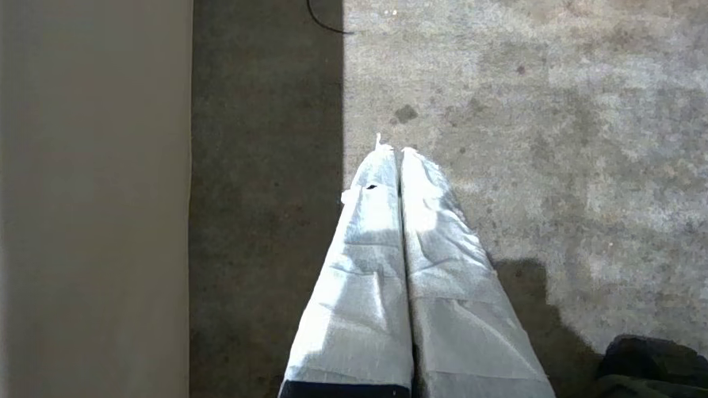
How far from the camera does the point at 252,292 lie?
58.5cm

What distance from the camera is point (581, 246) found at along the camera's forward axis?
0.596 meters

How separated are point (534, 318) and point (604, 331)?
8.3 cm

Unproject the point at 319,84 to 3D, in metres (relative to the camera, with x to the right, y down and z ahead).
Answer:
(-0.039, -0.130, 0.583)

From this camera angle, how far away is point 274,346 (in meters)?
0.587

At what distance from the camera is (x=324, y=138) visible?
58.5 centimetres

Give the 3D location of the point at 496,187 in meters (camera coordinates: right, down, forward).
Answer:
(0.163, -0.013, 0.592)

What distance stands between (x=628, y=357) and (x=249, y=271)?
16.53 inches

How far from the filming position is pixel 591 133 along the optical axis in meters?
0.593

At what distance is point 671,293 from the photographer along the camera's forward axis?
599 mm

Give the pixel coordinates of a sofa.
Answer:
(93,176)

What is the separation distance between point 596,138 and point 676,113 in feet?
0.324

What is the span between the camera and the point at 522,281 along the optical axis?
595 millimetres

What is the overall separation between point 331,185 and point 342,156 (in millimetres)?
36

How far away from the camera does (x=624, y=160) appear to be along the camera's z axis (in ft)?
1.951
